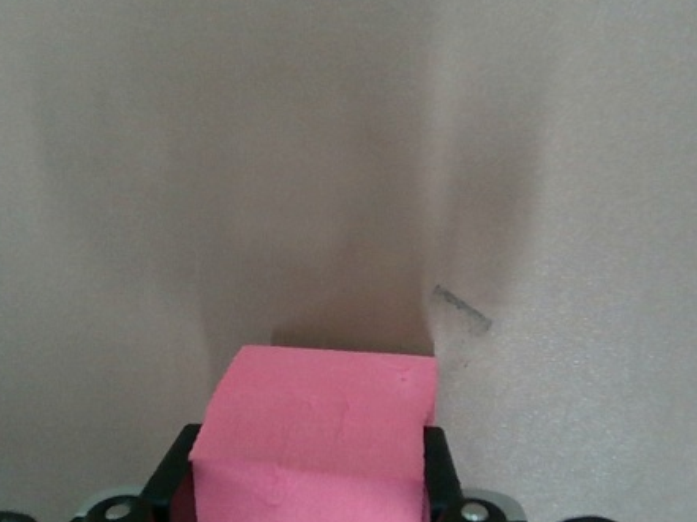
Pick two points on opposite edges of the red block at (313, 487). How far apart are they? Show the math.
Actual size ≈ 4.9 cm
Endpoints: (193, 482), (423, 492)
Size in the image = √((423 - 193)² + (492 - 482)²) = 230 px
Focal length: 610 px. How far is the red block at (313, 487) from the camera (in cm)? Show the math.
Depth = focal length · actual size / size in the image = 610 · 4.9 / 230 = 13.0 cm
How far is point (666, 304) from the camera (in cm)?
17.0
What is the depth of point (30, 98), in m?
0.19
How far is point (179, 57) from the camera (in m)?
0.18
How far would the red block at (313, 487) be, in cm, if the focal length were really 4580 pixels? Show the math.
Depth = focal length · actual size / size in the image = 4580 · 4.9 / 230 = 97.6 cm
